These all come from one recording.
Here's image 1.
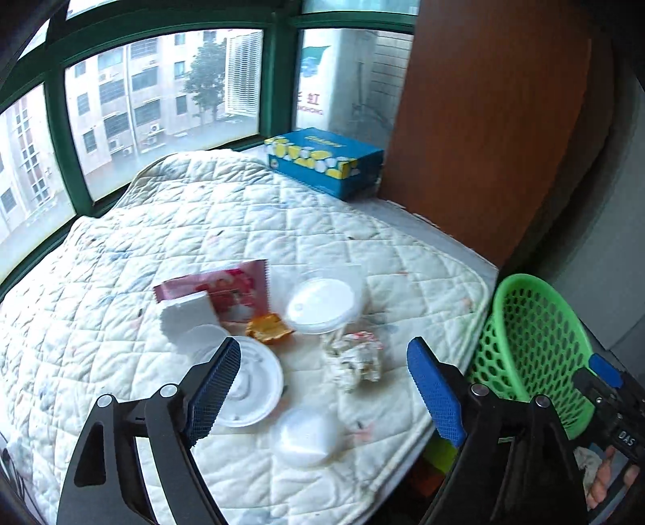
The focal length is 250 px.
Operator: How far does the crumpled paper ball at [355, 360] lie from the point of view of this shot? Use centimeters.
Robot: ~21.0 cm
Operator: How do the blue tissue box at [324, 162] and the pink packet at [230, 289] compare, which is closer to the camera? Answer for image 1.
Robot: The pink packet
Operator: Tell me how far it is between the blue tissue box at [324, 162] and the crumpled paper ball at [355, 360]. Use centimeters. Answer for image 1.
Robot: ~35.8 cm
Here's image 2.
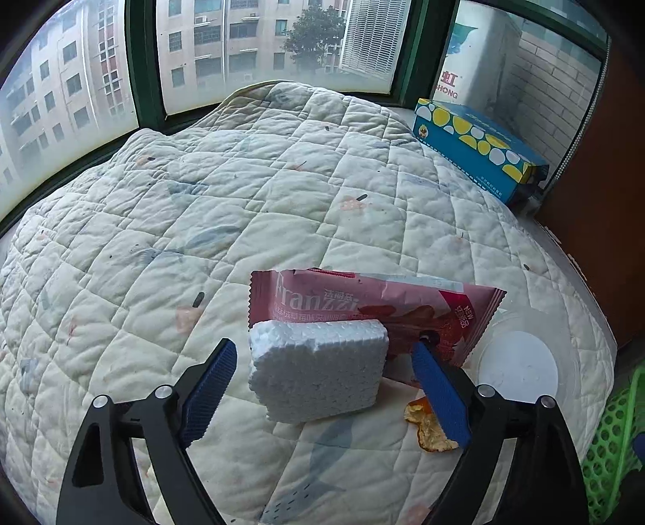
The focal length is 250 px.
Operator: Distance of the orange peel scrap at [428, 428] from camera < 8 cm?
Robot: No
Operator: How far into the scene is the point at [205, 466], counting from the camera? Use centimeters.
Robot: ~10.1 cm
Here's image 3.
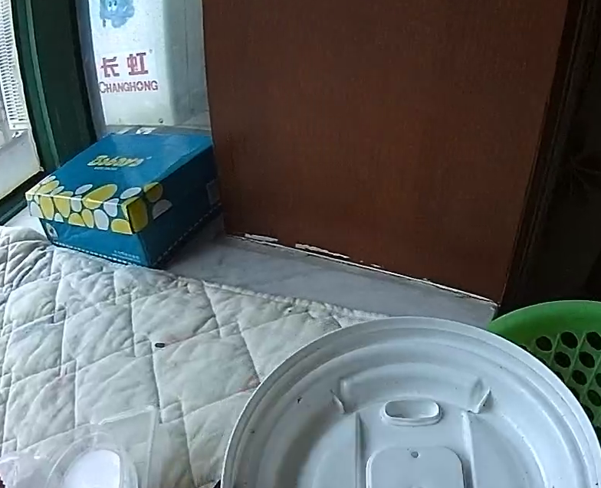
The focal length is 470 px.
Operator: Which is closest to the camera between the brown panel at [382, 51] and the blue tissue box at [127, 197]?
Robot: The brown panel
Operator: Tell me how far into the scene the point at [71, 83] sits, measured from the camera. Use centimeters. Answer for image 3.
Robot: ~72.3 cm
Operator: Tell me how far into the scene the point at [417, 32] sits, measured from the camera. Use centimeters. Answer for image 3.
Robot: ~31.0 cm
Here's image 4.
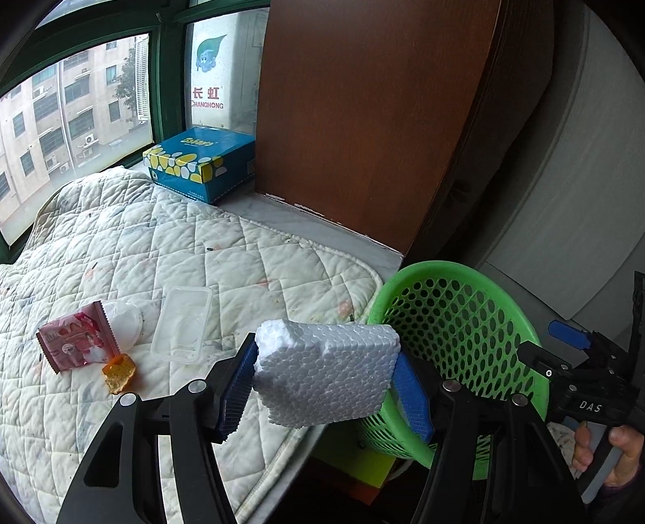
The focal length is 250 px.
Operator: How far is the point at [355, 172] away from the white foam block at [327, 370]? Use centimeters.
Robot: ~30.5 cm
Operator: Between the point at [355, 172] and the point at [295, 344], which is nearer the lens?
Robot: The point at [295, 344]
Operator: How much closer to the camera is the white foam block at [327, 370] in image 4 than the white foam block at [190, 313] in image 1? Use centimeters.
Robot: 12.9 cm
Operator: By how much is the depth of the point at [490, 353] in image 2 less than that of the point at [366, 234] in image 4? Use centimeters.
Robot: 24.4 cm
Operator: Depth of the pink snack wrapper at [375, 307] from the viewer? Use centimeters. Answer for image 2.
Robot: ~10.9 cm
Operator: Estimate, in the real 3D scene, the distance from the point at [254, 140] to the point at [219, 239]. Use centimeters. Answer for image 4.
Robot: ~21.7 cm
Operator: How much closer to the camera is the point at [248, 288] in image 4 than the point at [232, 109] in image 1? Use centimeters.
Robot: 29.2 cm
